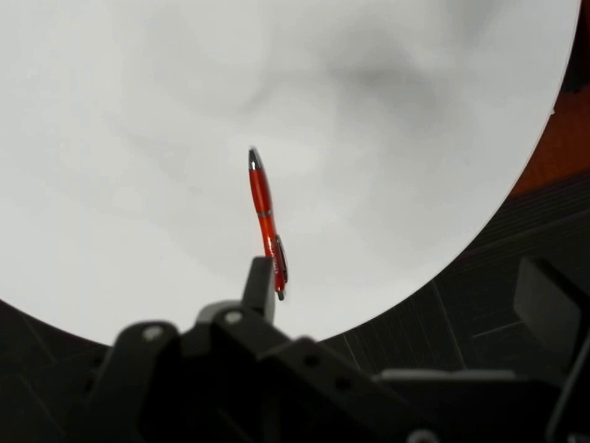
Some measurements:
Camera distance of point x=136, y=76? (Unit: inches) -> 14.2 inches
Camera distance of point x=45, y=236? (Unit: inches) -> 16.2 inches
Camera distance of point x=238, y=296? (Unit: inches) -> 16.6 inches
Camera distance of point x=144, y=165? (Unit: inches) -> 15.1 inches
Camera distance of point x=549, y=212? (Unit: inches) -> 42.4 inches
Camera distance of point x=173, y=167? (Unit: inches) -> 15.0 inches
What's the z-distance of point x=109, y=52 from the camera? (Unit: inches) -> 14.0 inches
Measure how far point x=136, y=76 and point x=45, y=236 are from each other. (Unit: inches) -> 6.7 inches
